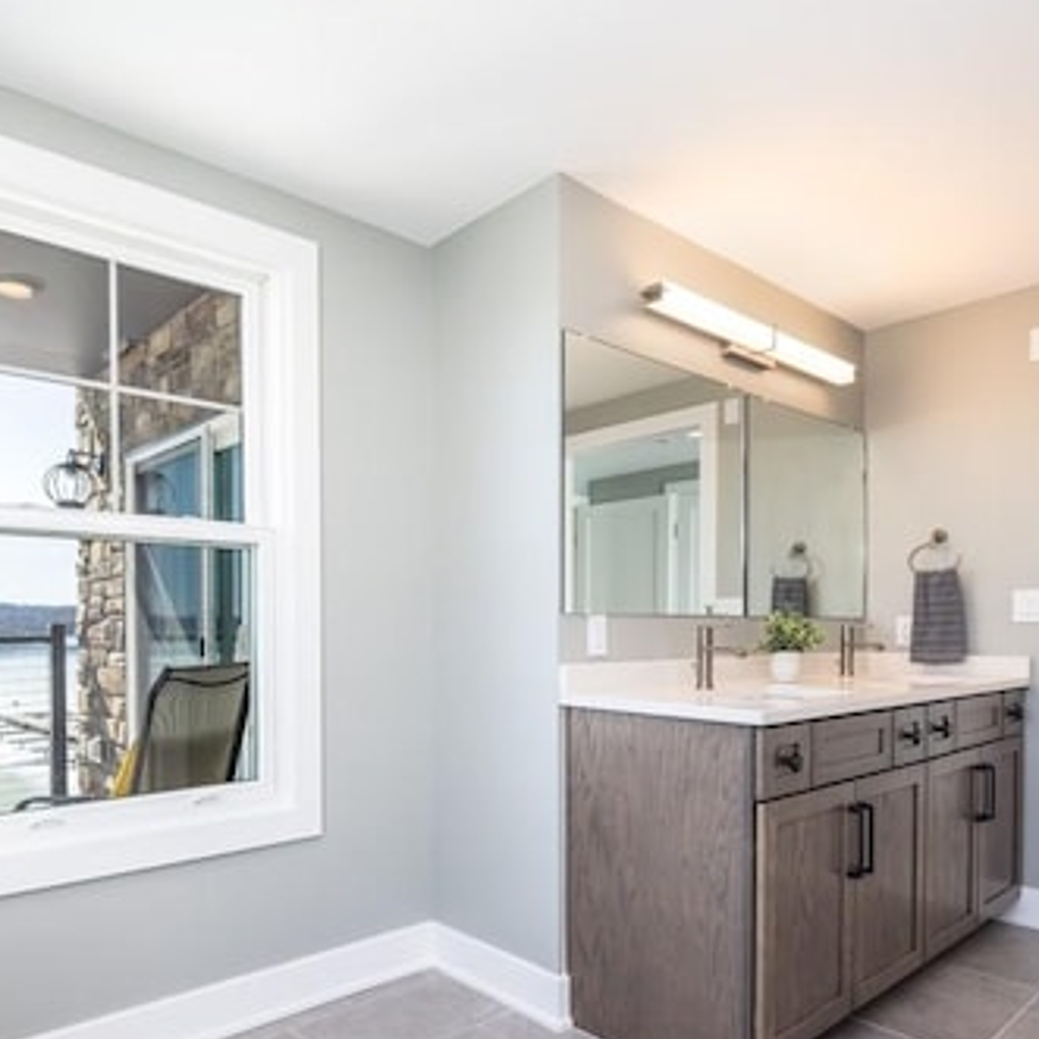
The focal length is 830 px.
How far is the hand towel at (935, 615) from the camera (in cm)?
310.5
